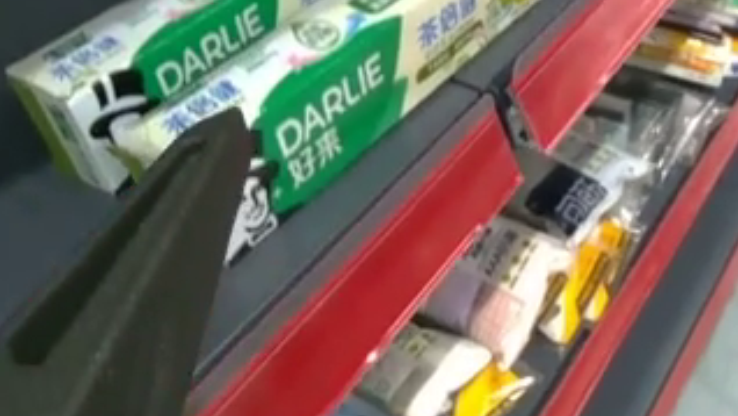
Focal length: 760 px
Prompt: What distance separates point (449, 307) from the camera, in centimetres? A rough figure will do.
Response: 73 cm

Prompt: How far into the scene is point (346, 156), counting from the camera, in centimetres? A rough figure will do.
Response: 32 cm

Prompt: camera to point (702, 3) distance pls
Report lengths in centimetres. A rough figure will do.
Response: 107 cm

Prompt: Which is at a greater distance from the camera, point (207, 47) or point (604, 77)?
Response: point (604, 77)

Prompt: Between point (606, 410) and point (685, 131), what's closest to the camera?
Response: point (685, 131)

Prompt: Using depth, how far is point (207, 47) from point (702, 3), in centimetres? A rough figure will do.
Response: 95 cm

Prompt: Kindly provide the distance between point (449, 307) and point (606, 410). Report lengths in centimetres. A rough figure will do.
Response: 49 cm

